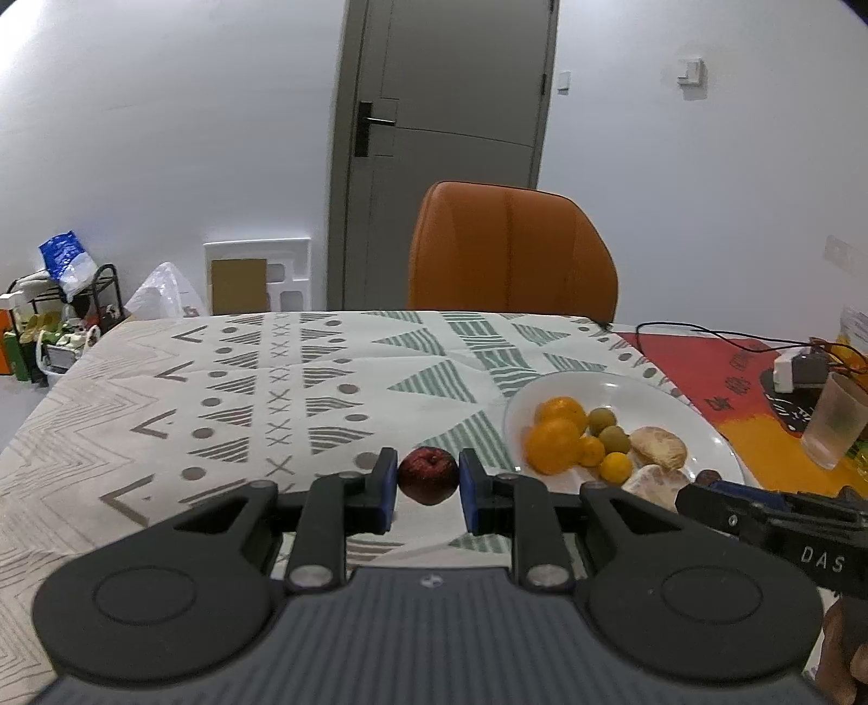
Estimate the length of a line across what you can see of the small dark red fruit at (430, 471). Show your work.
Real size ≈ 2.0 cm
Opposite edges: (413, 499), (444, 450)
Size in pixels = √((444 - 413)² + (499 - 450)²) = 58 px
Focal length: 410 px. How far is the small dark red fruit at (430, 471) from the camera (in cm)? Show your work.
Depth = focal length × real size / size in pixels = 410 × 2.0 / 58 = 14.1 cm
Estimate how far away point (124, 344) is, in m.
0.376
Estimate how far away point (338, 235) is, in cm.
157.3
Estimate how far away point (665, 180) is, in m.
0.932
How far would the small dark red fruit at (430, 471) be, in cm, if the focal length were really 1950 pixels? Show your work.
Depth = focal length × real size / size in pixels = 1950 × 2.0 / 58 = 67.2 cm
